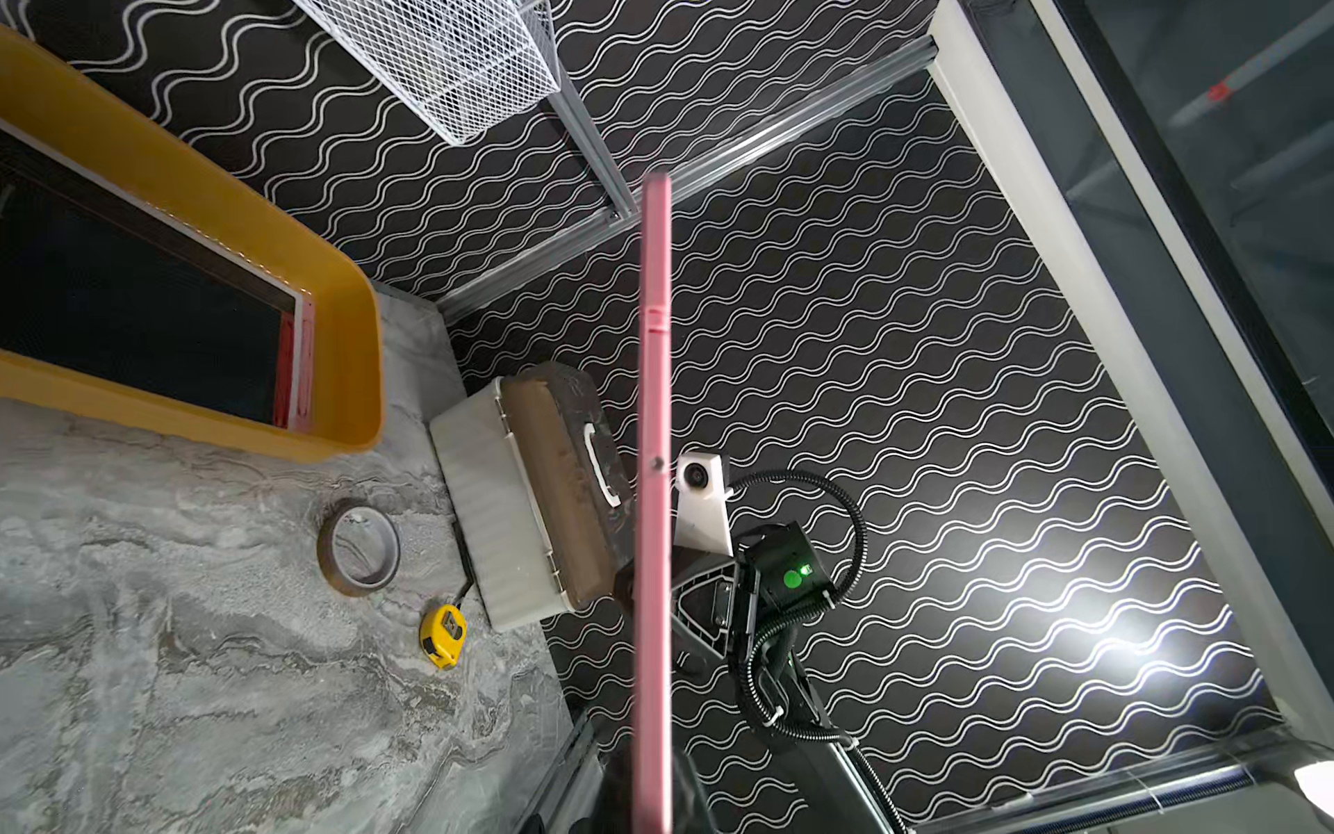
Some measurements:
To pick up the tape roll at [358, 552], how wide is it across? 0.088 m.
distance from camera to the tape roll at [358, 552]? 0.481 m.
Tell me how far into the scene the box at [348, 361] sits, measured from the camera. 0.524 m.
